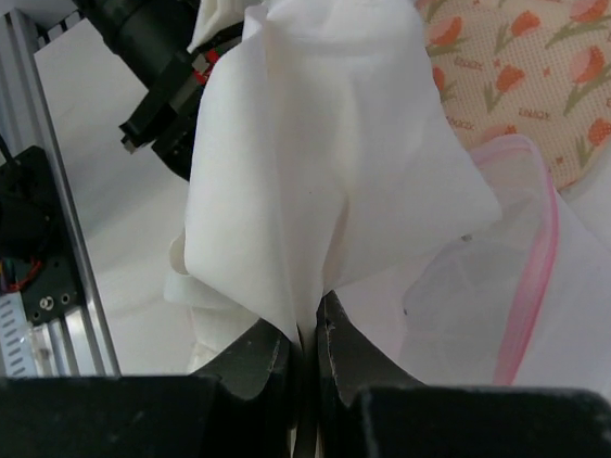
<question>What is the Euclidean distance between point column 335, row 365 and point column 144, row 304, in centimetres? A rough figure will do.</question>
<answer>38 centimetres.</answer>
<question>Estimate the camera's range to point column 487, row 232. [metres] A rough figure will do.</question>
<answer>0.33 metres.</answer>
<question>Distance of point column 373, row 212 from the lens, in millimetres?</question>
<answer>122 millimetres.</answer>
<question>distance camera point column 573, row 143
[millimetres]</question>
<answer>306 millimetres.</answer>
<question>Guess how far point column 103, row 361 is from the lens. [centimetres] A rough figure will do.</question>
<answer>42 centimetres.</answer>
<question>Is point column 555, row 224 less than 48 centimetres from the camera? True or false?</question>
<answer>True.</answer>
